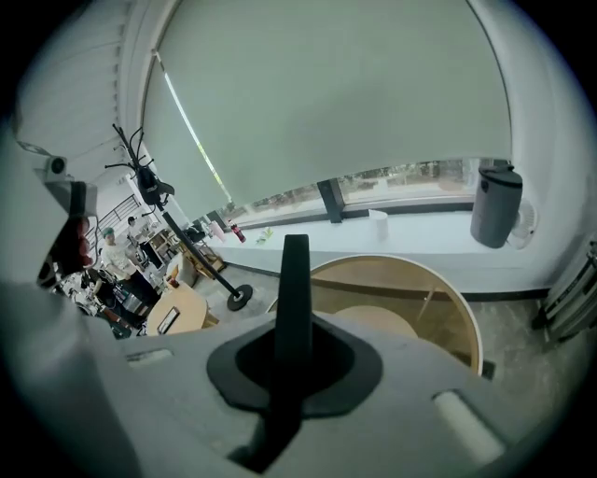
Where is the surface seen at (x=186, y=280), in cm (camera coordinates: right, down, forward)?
(-173.0, 64.5, 174.6)

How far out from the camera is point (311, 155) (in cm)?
63.6

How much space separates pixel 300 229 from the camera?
102.3 cm

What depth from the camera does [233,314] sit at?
1.181 m

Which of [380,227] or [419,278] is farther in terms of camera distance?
[380,227]

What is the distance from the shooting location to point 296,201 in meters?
1.119

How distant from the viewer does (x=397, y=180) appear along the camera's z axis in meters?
0.745

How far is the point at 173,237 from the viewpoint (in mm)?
1477

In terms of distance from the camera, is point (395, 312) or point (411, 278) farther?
point (395, 312)

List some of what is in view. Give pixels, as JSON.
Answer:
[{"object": "grey bin", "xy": [493, 217]}]

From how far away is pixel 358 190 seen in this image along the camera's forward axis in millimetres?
905

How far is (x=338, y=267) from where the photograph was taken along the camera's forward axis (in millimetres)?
536

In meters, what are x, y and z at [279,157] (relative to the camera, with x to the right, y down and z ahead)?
(-0.116, -0.447, 0.713)

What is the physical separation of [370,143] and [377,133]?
1.97 inches

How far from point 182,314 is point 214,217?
1.447 metres

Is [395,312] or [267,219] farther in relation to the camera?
[267,219]

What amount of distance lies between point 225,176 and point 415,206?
132.3 cm

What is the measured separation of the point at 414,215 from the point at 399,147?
0.376 metres
